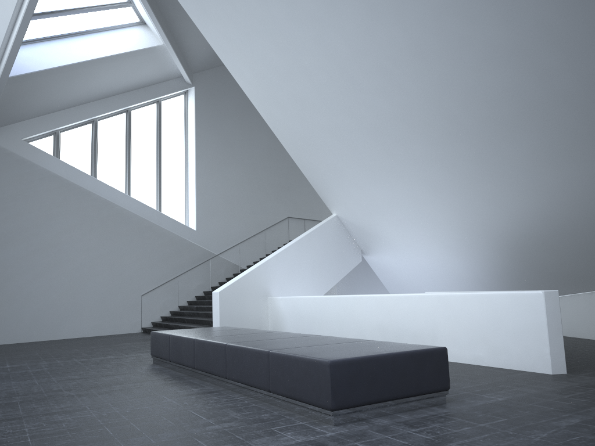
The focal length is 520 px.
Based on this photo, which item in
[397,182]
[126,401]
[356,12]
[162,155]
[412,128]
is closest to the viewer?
[126,401]

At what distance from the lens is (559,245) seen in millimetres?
10192

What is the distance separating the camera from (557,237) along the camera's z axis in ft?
32.9

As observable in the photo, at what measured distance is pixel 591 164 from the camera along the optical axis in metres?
7.93

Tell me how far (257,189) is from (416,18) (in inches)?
603

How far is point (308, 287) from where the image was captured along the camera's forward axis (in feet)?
50.2

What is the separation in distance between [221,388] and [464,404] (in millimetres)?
2982

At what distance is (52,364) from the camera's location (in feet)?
31.7

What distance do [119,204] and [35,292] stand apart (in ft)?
13.1

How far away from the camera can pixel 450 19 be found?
7.46 metres

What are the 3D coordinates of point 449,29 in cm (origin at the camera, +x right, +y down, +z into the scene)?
(225, -287, 762)

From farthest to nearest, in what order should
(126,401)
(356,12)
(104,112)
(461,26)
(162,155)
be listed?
(162,155)
(104,112)
(356,12)
(461,26)
(126,401)

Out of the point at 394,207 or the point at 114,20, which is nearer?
the point at 394,207

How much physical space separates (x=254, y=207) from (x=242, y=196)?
799 mm

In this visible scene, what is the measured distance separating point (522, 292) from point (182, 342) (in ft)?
16.6

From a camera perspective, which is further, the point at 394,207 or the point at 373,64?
the point at 394,207

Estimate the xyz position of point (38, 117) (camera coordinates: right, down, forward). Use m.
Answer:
(-8.13, -3.30, 16.14)

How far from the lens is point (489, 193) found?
10.3 m

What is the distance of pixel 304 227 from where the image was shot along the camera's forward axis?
24684 mm

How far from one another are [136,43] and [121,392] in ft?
45.0

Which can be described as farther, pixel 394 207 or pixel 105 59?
pixel 105 59

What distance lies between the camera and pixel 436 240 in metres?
13.7

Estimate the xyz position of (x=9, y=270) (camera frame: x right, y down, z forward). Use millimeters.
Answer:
(-8401, 1399, 15036)
